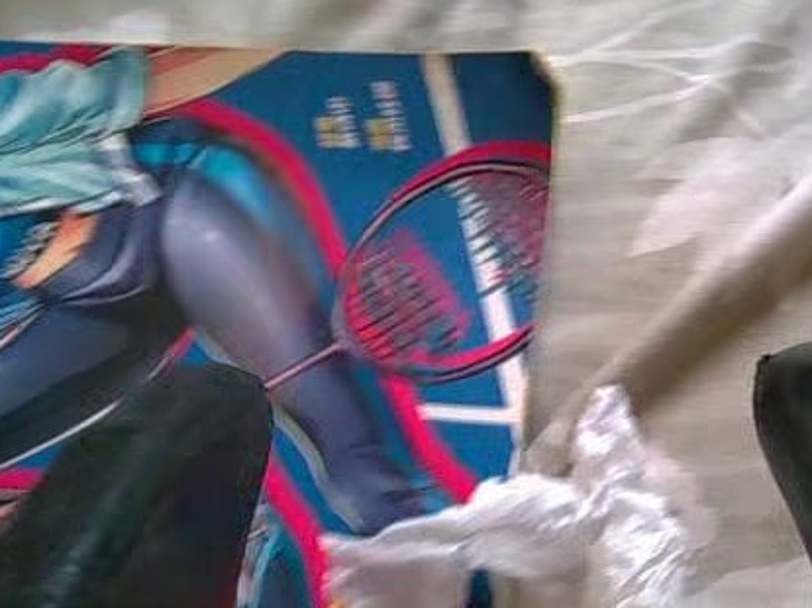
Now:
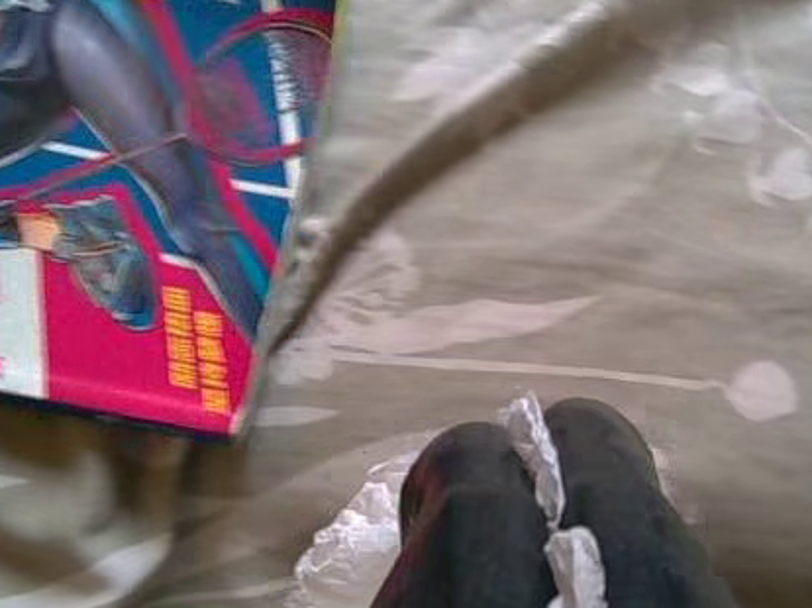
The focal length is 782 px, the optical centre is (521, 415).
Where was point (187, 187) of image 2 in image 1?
[352, 425]
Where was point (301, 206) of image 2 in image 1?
[523, 433]
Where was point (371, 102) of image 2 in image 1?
[602, 262]
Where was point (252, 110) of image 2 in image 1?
[441, 297]
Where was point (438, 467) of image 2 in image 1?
on the gripper
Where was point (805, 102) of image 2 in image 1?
out of view
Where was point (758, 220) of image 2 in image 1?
out of view
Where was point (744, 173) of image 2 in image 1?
out of view
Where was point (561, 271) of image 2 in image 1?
out of view
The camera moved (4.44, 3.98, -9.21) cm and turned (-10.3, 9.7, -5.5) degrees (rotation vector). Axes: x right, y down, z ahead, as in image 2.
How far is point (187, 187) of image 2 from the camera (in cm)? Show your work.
In image 1: (352, 425)
Lens distortion: small
Without the rotation = (352, 425) rotated by (10.3, -9.7, 5.5) degrees = (209, 256)
Shift in y = 256 - 187 = 69 px
Pixels from centre = 256 - 415 = -159 px
Depth = (focal length * move down - pixels from centre * move ahead) / shift = (782 * 3.98 - (-159) * (-9.21)) / 69 = (3112.36 - 1464.39) / 69 = 1647.97 / 69 = 23.9 cm
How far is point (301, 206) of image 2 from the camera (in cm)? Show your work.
In image 1: (523, 433)
Lens distortion: small
Without the rotation = (523, 433) rotated by (10.3, -9.7, 5.5) degrees = (394, 284)
Shift in x = 394 - 301 = 93 px
Pixels from centre = 394 - 521 = -127 px
Depth = (focal length * move right - pixels from centre * move ahead) / shift = (782 * 4.44 - (-127) * (-9.21)) / 93 = (3472.08 - 1169.67) / 93 = 2302.41 / 93 = 24.8 cm
